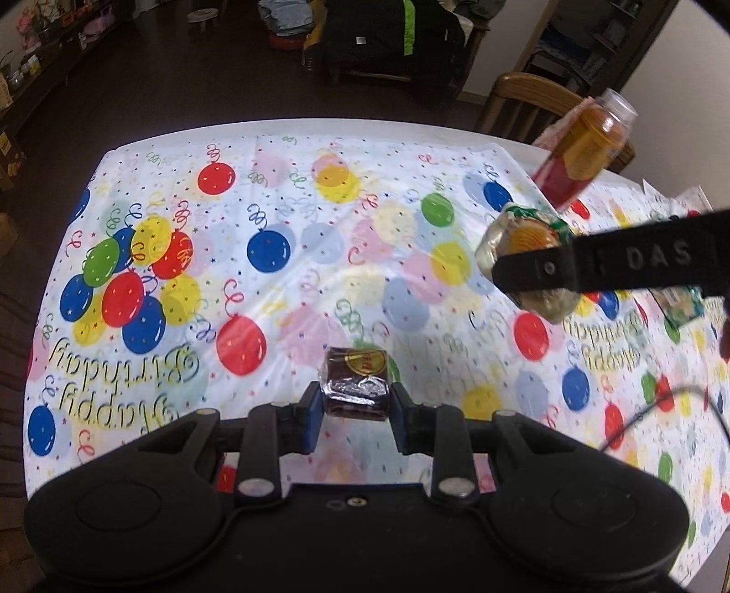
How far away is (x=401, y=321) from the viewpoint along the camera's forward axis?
0.283m

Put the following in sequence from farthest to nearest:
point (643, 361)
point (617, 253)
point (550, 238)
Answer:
point (643, 361) > point (550, 238) > point (617, 253)

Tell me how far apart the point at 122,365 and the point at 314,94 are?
5.728 ft

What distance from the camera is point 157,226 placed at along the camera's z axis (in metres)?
0.279

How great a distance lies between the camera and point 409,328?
0.282 meters

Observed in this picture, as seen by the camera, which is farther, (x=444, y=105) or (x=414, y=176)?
(x=444, y=105)

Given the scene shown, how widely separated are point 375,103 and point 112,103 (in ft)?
5.145

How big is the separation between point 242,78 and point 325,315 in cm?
191.9

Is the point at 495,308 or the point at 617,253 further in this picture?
the point at 495,308

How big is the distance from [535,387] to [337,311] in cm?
19.4

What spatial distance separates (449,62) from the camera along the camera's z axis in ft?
4.394

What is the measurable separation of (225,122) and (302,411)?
1.647m

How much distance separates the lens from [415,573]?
1.56 inches

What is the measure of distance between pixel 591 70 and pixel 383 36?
7.158 feet

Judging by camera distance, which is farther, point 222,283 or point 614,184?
point 614,184

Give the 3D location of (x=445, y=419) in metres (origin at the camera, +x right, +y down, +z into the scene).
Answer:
(0.026, 0.033, 0.096)

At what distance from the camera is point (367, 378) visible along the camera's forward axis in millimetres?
151

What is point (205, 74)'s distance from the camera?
1512mm

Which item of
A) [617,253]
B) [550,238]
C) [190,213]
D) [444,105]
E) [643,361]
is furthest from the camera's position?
[444,105]

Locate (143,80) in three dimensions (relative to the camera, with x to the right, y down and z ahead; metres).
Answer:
(-1.357, -1.447, 1.447)

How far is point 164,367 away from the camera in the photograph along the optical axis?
0.231 metres

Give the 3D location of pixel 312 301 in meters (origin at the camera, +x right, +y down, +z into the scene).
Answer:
(-0.037, -0.007, 0.277)

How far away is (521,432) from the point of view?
3.11 inches
